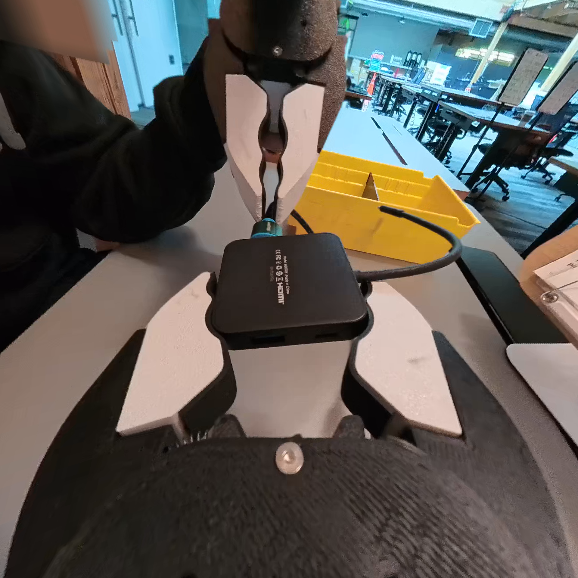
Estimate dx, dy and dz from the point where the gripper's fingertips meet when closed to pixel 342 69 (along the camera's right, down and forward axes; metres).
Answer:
(0.035, -0.135, 0.014)

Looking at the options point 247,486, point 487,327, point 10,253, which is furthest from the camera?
point 487,327

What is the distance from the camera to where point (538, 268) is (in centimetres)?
28.8

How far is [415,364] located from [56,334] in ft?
1.102

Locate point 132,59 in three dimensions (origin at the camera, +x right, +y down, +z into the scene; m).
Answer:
(-2.067, -3.027, 3.193)

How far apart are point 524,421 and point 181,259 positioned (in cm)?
47.1

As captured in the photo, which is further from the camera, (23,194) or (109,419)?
(23,194)

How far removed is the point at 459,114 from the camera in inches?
113.69

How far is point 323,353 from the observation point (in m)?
0.288

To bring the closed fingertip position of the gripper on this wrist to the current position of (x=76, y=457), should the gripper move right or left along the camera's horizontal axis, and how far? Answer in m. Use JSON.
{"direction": "left", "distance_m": 0.047}

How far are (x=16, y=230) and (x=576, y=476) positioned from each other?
0.654 meters

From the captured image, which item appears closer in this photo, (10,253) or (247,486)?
(247,486)

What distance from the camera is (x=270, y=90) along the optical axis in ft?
0.583

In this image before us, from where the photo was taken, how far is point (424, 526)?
0.041 m

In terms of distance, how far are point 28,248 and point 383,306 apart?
0.411 metres

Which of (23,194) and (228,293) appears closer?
(228,293)

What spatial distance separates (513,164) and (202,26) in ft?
16.833

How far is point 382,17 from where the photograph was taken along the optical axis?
4.564 metres

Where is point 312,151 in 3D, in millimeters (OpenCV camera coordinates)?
(16, -92, 162)

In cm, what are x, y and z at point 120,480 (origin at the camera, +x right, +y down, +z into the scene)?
(-3.5, 3.9, 5.0)

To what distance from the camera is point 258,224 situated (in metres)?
0.157

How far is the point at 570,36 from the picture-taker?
433.8 cm

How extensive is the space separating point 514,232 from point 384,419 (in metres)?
3.350

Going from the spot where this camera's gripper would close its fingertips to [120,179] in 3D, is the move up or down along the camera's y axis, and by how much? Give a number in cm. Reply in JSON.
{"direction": "up", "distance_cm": 12.6}

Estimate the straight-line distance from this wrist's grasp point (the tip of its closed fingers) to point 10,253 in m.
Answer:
0.348

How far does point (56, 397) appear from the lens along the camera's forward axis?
0.214 m

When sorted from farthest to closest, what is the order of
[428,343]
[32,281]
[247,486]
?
[32,281]
[428,343]
[247,486]
